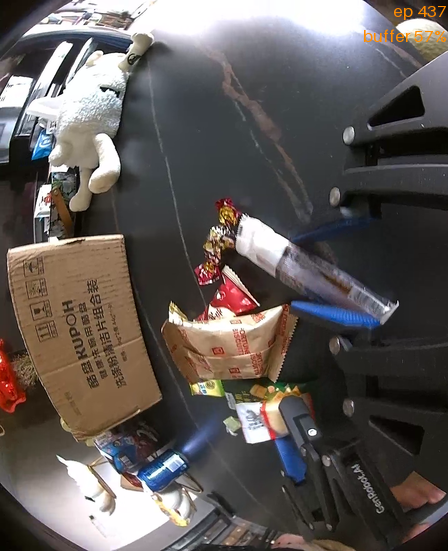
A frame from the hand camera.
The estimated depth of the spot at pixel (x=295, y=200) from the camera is 0.125 m.
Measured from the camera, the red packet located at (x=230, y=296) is 0.143 m away.
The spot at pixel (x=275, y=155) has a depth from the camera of 0.125 m.
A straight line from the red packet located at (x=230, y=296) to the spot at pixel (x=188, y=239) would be 0.068 m long.
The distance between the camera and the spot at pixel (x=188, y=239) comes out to 0.178 m.
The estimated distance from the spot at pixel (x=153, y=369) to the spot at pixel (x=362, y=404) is 0.272 m.
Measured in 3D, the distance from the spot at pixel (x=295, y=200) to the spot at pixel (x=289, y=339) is 0.093 m.
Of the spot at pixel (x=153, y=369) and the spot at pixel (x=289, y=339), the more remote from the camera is the spot at pixel (x=153, y=369).
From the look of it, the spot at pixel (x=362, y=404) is 0.058 m from the camera.
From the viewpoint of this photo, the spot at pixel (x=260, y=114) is 0.123 m away.
